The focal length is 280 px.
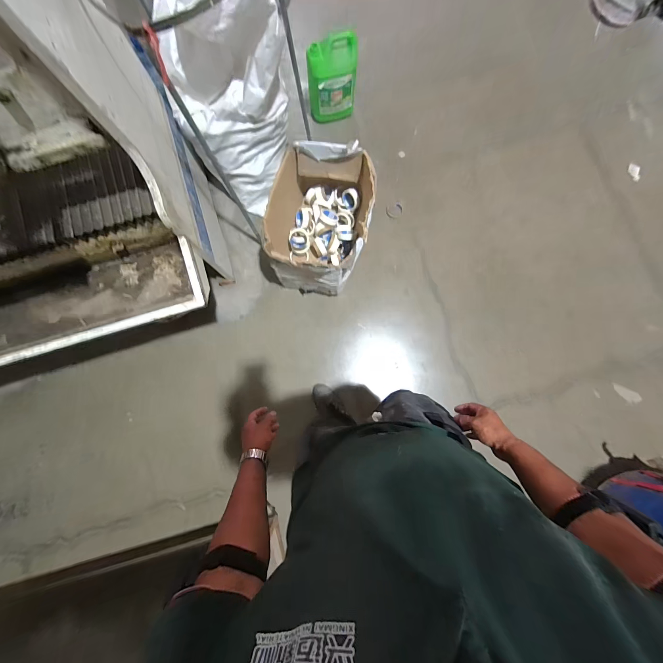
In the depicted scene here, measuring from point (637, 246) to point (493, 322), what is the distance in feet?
2.693

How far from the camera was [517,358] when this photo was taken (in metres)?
1.346

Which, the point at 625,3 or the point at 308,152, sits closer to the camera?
the point at 308,152

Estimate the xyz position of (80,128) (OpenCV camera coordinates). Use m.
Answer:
(-0.642, -0.520, 0.724)

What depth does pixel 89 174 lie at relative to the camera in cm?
99.4

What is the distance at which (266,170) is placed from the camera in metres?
1.333

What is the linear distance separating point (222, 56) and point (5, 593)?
2358 millimetres

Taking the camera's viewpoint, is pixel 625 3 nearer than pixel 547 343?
No

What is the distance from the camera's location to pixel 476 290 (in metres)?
1.398

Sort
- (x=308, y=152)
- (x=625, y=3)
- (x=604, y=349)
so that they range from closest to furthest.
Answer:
(x=308, y=152) → (x=604, y=349) → (x=625, y=3)

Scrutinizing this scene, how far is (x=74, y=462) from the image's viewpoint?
1392 millimetres

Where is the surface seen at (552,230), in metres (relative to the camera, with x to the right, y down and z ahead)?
(1.121, -0.509, 1.432)

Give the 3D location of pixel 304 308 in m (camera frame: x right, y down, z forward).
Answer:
(-0.138, -0.118, 1.439)

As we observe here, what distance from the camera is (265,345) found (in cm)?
141.7

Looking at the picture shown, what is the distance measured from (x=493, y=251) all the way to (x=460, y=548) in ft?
5.081

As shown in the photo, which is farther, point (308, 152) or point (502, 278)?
point (502, 278)

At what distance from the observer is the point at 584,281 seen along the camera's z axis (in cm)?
141.1

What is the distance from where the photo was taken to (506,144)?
4.608 ft

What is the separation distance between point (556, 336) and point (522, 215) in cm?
63.2

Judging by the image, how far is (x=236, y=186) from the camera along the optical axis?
1366 mm

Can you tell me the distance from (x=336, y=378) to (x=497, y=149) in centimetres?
140.5

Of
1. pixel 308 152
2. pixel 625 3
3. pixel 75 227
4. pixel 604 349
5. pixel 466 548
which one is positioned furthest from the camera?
pixel 625 3

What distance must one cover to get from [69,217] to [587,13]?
2.783 m
